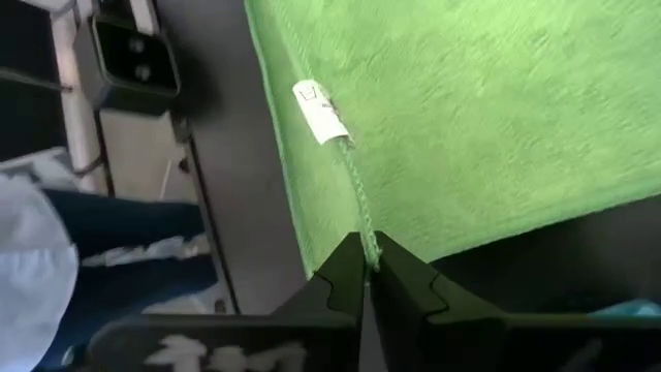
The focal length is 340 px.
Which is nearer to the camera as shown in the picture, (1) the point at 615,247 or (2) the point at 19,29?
(1) the point at 615,247

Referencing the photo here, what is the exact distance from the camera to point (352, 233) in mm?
103

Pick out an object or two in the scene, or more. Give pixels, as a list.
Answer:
- white tag (321, 112)

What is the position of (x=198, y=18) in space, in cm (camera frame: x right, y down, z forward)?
(-8.2, -10.5, 20.7)

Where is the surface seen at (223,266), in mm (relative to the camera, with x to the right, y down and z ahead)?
(-65, 48, 203)

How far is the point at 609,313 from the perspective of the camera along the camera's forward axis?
4.19 inches

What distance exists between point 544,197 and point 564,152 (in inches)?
0.67

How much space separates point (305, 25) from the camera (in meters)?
0.17

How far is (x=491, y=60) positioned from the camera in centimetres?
12.8

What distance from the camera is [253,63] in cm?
18.6

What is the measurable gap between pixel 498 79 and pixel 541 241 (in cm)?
6.3

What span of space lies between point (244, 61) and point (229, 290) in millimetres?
135

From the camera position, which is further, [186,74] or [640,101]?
[186,74]

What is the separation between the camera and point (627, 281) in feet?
0.36

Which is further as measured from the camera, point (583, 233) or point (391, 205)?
point (391, 205)

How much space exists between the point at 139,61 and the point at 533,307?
232 mm

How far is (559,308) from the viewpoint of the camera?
11.8cm

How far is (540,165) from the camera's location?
0.12 m
